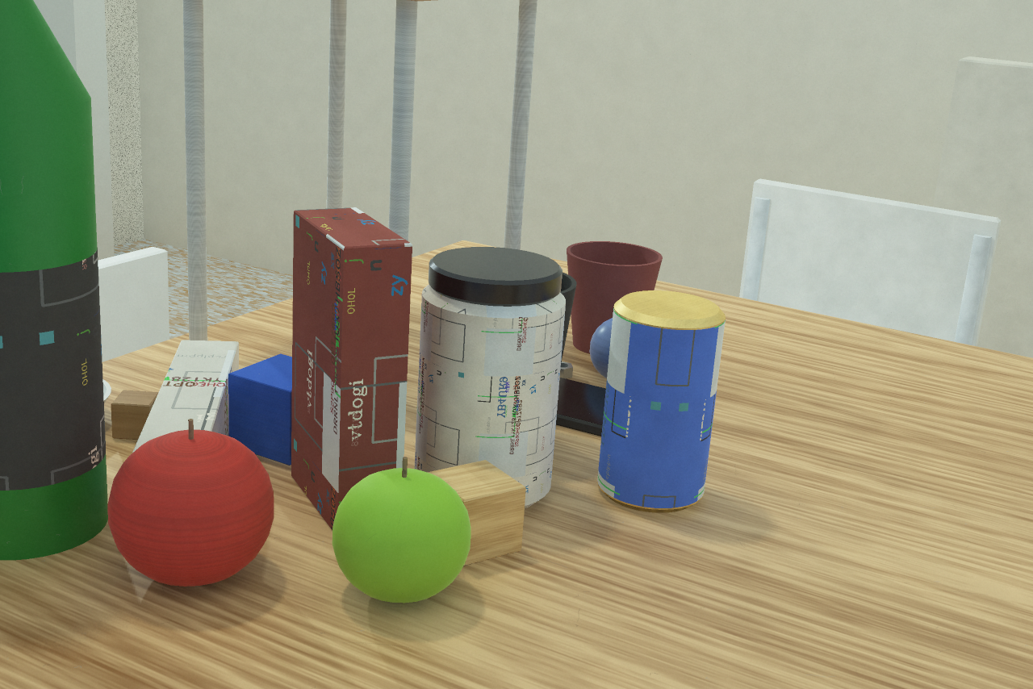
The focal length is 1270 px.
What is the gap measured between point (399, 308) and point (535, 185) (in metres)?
3.29

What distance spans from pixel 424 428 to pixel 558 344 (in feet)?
0.30

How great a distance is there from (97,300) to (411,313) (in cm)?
46.1

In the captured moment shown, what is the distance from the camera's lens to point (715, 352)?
73.8 centimetres

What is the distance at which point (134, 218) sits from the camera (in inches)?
188.86

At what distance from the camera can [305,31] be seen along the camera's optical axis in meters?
4.23

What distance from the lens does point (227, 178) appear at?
456.8cm

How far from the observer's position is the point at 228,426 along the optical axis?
2.720 feet

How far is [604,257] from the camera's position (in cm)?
106.4

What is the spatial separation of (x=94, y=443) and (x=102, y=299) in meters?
1.72

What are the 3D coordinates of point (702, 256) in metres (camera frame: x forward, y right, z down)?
(3.702, 0.543, -0.256)

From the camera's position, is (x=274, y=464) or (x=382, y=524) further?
(x=274, y=464)

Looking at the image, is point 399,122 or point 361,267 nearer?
point 361,267

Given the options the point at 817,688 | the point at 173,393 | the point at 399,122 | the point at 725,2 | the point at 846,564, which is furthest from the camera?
the point at 725,2

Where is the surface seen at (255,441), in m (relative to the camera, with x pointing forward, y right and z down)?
(0.799, -0.165, 0.061)

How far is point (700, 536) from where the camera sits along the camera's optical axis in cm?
73.5

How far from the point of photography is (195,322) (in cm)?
96.0
